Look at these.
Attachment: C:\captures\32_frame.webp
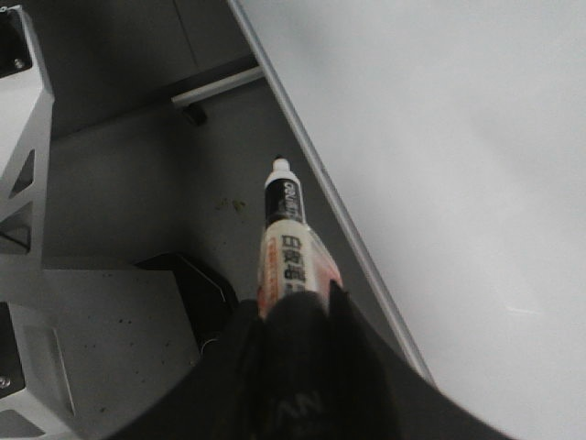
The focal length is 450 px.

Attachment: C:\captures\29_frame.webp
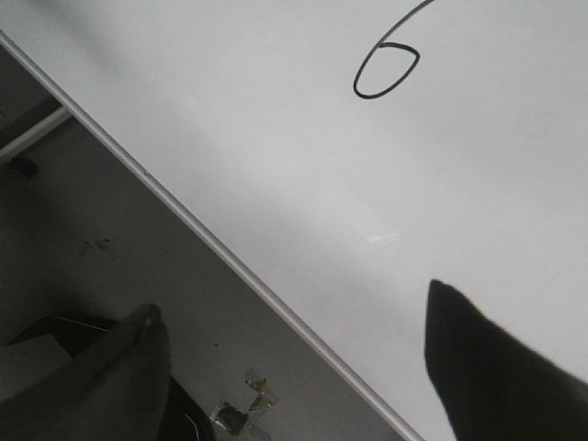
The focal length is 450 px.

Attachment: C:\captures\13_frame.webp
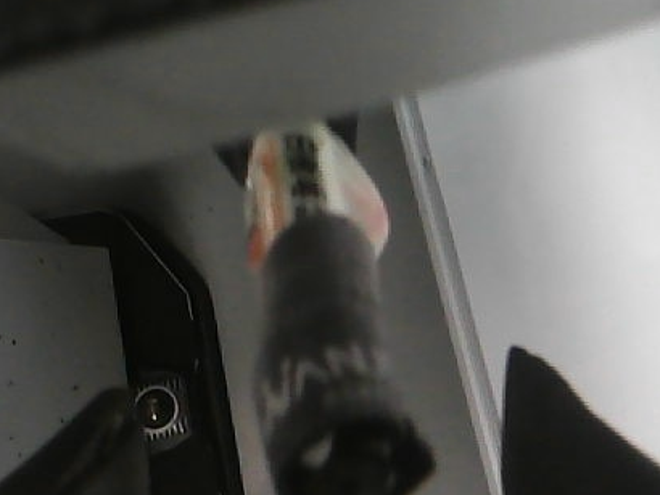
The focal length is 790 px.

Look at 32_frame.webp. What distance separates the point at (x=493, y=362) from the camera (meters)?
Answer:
0.36 m.
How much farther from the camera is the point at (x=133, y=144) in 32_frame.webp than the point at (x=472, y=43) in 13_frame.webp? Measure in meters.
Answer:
1.15 m.
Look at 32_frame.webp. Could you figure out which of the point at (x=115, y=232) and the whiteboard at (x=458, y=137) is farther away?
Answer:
The point at (x=115, y=232).
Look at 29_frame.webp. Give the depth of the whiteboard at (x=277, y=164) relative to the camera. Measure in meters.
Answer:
0.41 m.
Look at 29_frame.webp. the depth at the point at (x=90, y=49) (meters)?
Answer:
0.49 m.
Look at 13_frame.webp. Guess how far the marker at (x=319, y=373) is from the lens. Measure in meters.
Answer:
0.12 m.
